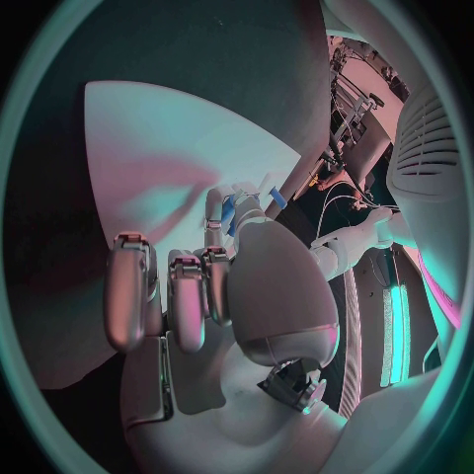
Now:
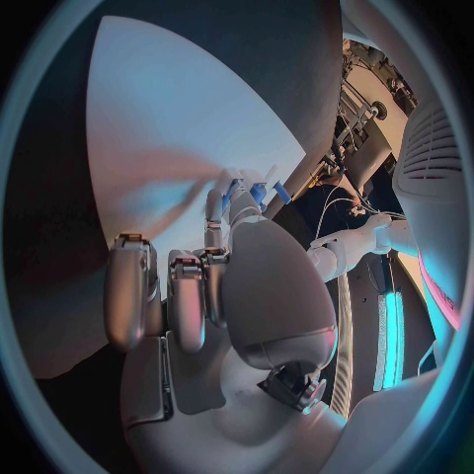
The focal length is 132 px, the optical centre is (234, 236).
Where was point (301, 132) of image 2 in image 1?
[293, 138]
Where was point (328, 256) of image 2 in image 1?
[328, 255]
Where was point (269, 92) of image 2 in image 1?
[253, 110]
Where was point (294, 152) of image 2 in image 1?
[288, 157]
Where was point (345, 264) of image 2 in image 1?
[346, 262]
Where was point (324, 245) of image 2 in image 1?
[324, 244]
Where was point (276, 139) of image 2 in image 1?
[267, 150]
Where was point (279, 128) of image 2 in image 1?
[269, 140]
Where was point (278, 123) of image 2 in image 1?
[267, 136]
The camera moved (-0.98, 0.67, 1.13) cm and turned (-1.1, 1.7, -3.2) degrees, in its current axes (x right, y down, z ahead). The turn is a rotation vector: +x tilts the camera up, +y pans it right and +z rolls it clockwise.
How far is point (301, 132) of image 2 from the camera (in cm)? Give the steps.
Same point in image 1: (293, 138)
Lens distortion: too large to triangulate
Estimated depth ≈ 18.3 cm
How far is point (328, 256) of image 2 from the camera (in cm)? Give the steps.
Same point in image 1: (328, 255)
Lens distortion: too large to triangulate
Estimated depth ≈ 31.6 cm
